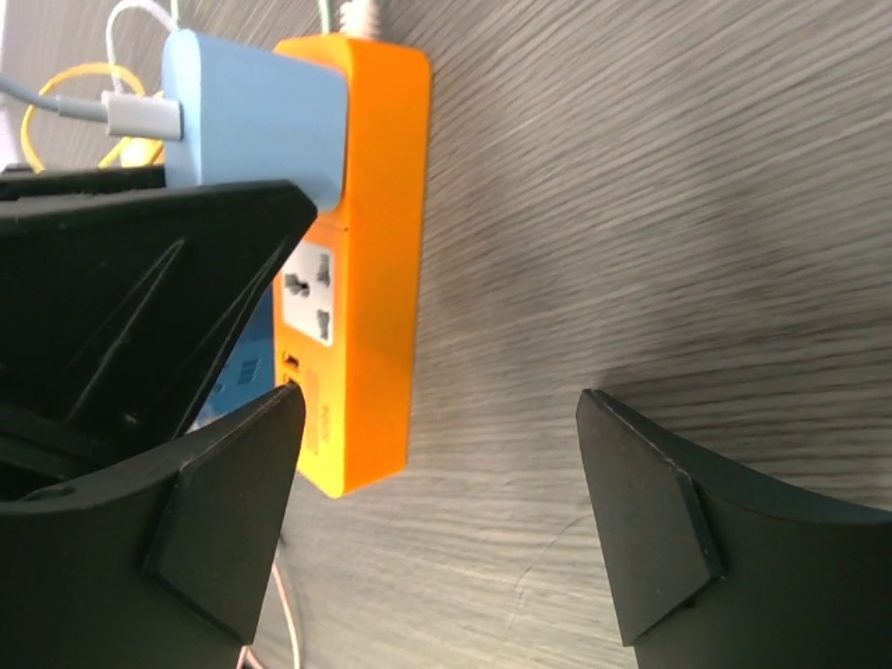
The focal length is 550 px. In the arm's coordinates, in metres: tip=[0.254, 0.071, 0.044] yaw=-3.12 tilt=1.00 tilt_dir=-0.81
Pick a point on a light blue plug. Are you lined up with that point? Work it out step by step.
Light blue plug: pixel (265, 112)
Where the gripper would land, going straight down: (513, 377)
Error right in the image ≈ -0.034 m
Error up in the image ≈ 0.075 m
Image right, in the arm's axes = (cos(yaw), sin(yaw)) = (cos(-3.12), sin(-3.12)) = (-1.000, -0.022)
Image up, in the arm's axes = (-sin(yaw), cos(yaw)) = (0.022, -1.000)
Move = error right × image right + error up × image up = -0.034 × (-1.000, -0.022) + 0.075 × (0.022, -1.000) = (0.036, -0.074) m
Goal = tip + move = (0.254, 0.071) + (0.036, -0.074) = (0.290, -0.003) m
Distance to move = √(0.036² + (-0.074)²) = 0.082 m
Lined up (within 0.02 m)? 0.082 ≥ 0.02, so no
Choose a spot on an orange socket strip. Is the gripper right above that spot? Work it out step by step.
Orange socket strip: pixel (344, 291)
Where the gripper would land, going straight down: (513, 377)
Error right in the image ≈ -0.042 m
Error up in the image ≈ 0.025 m
Image right, in the arm's axes = (cos(yaw), sin(yaw)) = (cos(-3.12), sin(-3.12)) = (-1.000, -0.022)
Image up, in the arm's axes = (-sin(yaw), cos(yaw)) = (0.022, -1.000)
Move = error right × image right + error up × image up = -0.042 × (-1.000, -0.022) + 0.025 × (0.022, -1.000) = (0.043, -0.024) m
Goal = tip + move = (0.254, 0.071) + (0.043, -0.024) = (0.297, 0.047) m
Distance to move = √(0.043² + (-0.024)²) = 0.049 m
Lined up (within 0.02 m)? 0.049 ≥ 0.02, so no
